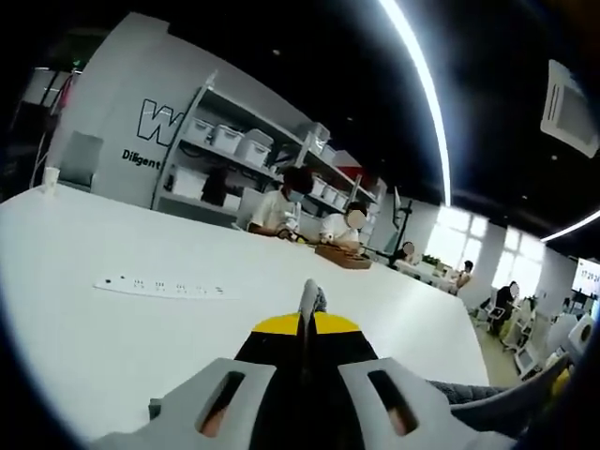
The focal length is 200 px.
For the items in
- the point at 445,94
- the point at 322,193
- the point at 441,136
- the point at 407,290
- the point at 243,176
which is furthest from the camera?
the point at 322,193

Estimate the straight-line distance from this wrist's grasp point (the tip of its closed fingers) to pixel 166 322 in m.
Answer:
0.219

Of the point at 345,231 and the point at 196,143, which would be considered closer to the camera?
the point at 196,143

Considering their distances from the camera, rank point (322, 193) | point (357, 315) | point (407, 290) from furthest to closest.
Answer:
point (322, 193) > point (407, 290) > point (357, 315)

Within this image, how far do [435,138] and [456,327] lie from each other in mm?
3035

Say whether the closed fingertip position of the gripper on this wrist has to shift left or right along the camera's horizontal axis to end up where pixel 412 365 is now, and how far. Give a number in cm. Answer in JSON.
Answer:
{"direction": "right", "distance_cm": 22.4}

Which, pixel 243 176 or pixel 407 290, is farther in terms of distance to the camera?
pixel 243 176

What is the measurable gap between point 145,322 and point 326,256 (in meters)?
1.042

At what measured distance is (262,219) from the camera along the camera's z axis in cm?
150.6

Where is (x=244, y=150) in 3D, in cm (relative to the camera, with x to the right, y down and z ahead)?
(-64.7, -81.0, 200.1)

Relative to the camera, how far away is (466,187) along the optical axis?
3344 millimetres

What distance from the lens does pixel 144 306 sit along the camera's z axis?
20.3cm

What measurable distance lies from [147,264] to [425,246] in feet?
19.282

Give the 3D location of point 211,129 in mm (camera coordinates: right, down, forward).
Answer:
(-980, -1009, 1780)

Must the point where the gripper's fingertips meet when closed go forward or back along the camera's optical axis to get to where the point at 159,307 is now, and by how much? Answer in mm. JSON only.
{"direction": "forward", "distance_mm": 96}

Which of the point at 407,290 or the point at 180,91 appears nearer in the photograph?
the point at 407,290

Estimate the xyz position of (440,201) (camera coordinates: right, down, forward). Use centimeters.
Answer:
(401.9, -68.9, 480.0)

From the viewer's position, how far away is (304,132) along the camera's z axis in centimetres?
275.3

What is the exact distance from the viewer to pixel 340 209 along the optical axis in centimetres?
344.4

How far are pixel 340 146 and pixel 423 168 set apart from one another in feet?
6.164

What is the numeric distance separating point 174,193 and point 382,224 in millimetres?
5266

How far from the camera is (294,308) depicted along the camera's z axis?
1.355 ft

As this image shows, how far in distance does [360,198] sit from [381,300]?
408.7 centimetres

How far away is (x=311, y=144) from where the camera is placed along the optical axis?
8.581ft

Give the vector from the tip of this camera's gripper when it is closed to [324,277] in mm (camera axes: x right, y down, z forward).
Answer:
(86, 157, 626)

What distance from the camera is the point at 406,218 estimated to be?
192.2cm

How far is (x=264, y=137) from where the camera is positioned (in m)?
2.078
